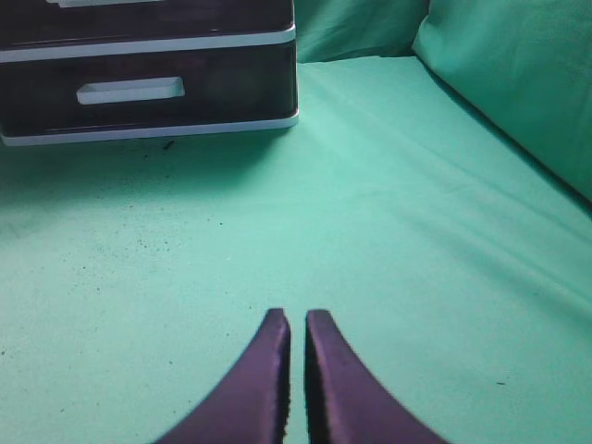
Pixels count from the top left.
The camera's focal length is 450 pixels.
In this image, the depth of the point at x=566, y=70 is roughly 34.6 centimeters.
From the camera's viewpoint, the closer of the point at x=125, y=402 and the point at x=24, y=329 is the point at x=125, y=402.
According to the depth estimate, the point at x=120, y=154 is 44.7 centimeters from the camera.
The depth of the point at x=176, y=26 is 39.0 centimeters.
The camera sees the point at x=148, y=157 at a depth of 43.7 centimeters.
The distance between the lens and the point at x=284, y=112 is 44.4 centimeters.
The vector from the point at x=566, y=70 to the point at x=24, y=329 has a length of 41.8 centimeters.
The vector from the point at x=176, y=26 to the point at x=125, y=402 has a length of 29.7 centimeters.
